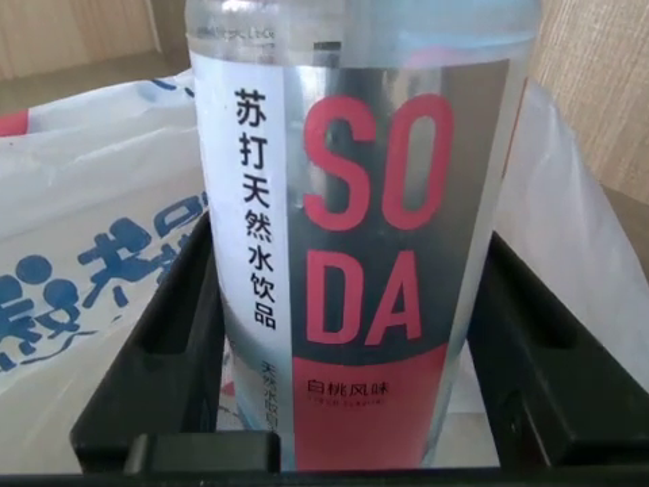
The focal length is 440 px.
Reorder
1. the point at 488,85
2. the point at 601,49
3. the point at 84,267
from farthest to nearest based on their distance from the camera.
the point at 601,49 > the point at 84,267 > the point at 488,85

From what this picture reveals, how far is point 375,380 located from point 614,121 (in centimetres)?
31.0

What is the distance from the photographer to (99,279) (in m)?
0.149

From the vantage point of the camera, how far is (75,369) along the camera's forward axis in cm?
16.1

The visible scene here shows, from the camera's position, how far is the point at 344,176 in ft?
0.209

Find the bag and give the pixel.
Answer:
[31,271]

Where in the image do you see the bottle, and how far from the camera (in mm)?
(340, 203), 66 mm

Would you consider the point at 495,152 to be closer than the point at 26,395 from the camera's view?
Yes

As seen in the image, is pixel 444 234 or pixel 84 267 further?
pixel 84 267

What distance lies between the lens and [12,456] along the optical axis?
0.148m

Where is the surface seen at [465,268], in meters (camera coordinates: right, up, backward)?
(0.025, -0.004, -0.081)

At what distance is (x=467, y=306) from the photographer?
0.088 meters

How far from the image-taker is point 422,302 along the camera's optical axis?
0.258 ft

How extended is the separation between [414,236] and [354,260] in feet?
0.033

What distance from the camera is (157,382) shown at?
72 mm

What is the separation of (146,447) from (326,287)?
0.116 ft

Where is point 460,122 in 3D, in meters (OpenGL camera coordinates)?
(0.019, 0.017, -0.064)

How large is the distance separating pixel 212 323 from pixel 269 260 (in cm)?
2.3

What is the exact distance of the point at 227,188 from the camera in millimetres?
71
